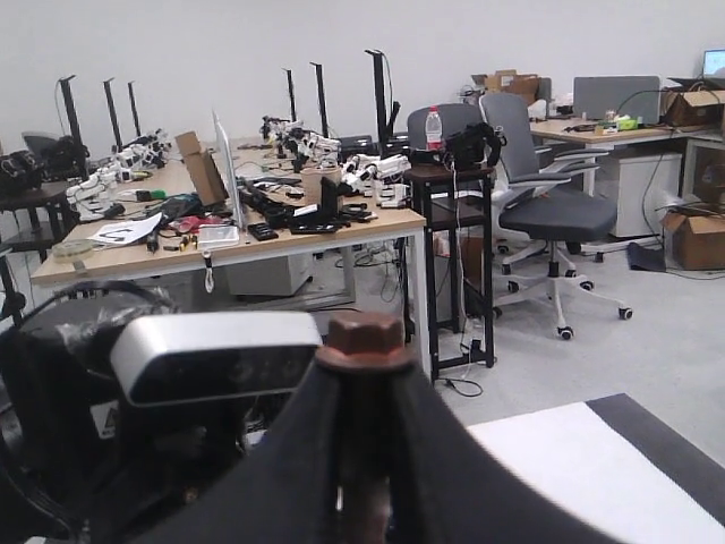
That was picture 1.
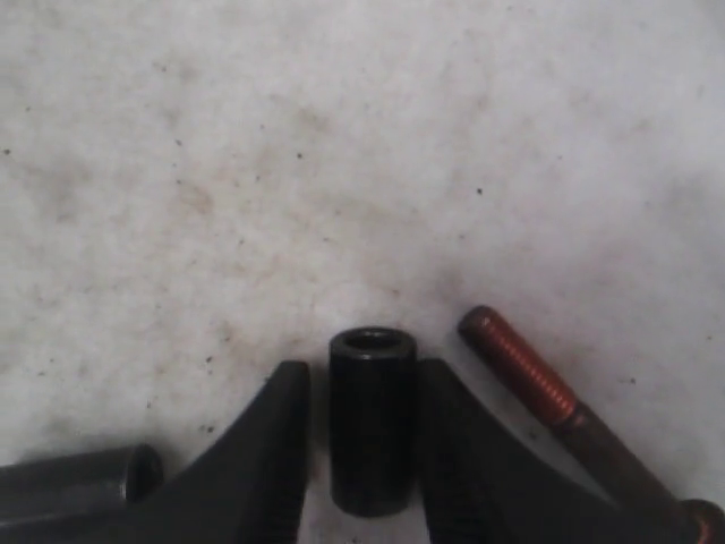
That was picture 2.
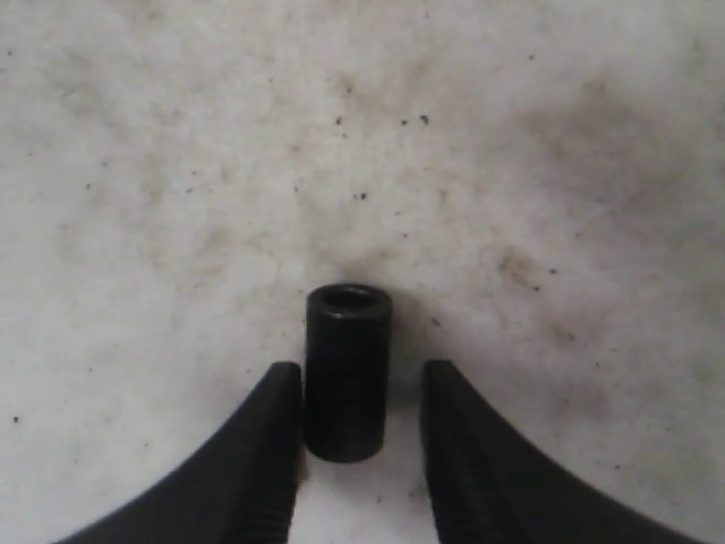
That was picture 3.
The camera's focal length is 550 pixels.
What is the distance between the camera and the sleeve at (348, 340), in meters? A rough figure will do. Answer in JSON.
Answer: {"result_m": 0.1}
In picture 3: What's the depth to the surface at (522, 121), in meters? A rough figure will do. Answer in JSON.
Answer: {"result_m": 0.1}
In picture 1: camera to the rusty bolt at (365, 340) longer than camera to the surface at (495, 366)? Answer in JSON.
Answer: {"result": false}
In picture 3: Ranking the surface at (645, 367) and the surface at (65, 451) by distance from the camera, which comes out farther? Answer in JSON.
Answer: {"result": "surface at (65, 451)"}
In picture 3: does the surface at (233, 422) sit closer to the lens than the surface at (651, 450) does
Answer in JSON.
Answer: {"result": true}
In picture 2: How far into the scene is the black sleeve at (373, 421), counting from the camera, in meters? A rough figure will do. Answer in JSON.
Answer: {"result_m": 0.1}
